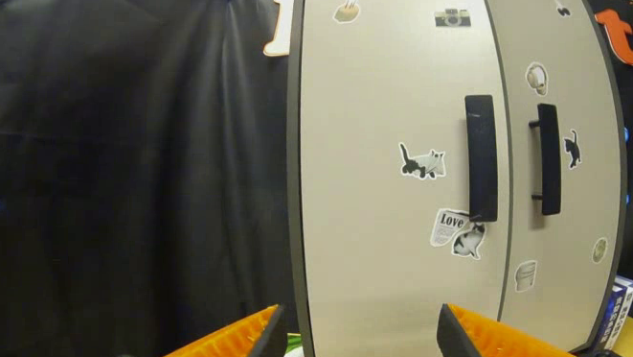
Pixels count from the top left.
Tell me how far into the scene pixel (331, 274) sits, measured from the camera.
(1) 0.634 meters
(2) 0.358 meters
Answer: 2
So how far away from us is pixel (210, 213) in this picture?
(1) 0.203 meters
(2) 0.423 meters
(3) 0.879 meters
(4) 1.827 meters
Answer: 3
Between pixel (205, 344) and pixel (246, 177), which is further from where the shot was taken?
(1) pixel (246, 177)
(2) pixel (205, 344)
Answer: 1
